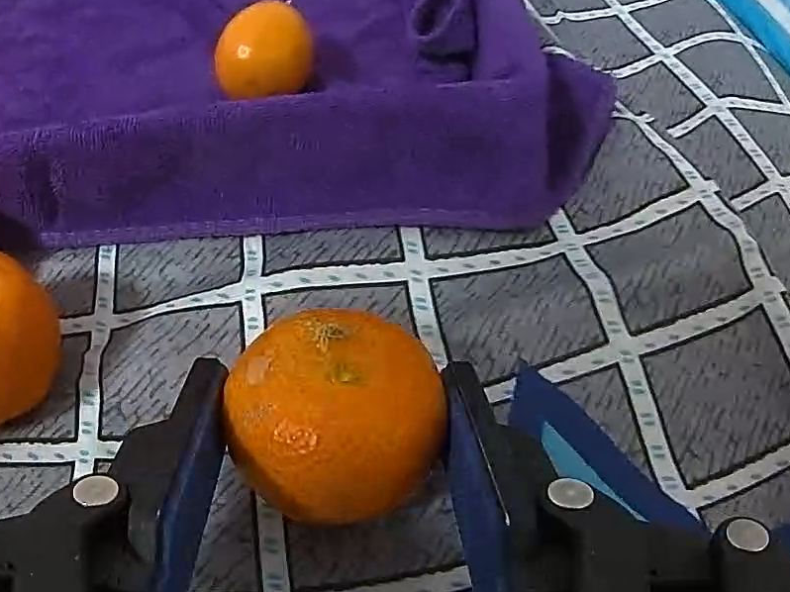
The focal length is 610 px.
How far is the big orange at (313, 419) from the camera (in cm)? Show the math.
Actual size: about 3.7 cm
Edges: (227, 435), (444, 396)
Size in pixels = sqrt((444 - 227)^2 + (435 - 396)^2) = 220 px
Distance = focal length * actual size / size in pixels = 610 * 3.7 / 220 = 10.3 cm
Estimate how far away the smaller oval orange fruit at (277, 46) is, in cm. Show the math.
Actual size: about 3.1 cm
Edges: (214, 54), (313, 43)
Size in pixels = sqrt((313 - 214)^2 + (54 - 43)^2) = 100 px
Distance = focal length * actual size / size in pixels = 610 * 3.1 / 100 = 18.9 cm
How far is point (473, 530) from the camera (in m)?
0.078
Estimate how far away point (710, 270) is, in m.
0.132
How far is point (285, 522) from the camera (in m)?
0.114
